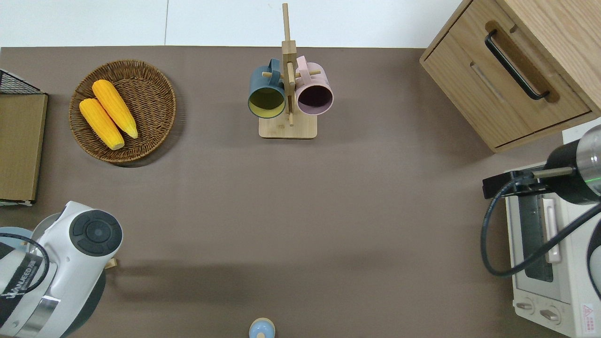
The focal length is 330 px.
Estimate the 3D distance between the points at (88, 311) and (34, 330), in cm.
6.0
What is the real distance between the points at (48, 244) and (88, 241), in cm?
7.1
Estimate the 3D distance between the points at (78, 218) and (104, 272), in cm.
9.7
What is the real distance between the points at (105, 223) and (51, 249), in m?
0.07
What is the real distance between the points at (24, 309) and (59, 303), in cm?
3.5
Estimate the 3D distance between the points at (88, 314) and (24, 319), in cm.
7.1
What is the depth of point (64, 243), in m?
0.43
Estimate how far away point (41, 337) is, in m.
0.41
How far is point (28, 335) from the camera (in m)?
0.41
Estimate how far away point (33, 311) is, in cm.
40.1
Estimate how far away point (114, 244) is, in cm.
46.2
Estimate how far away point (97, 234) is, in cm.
45.0
